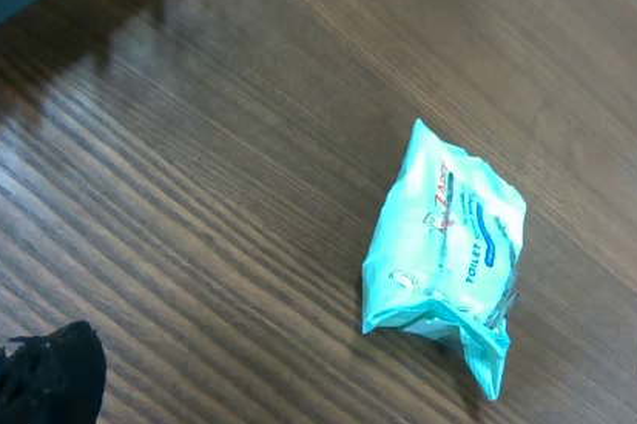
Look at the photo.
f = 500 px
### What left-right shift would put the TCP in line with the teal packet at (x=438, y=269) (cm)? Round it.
right: 2

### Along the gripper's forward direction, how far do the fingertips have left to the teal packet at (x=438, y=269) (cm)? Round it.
10

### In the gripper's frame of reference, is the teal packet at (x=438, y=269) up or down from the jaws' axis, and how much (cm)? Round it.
down: 6

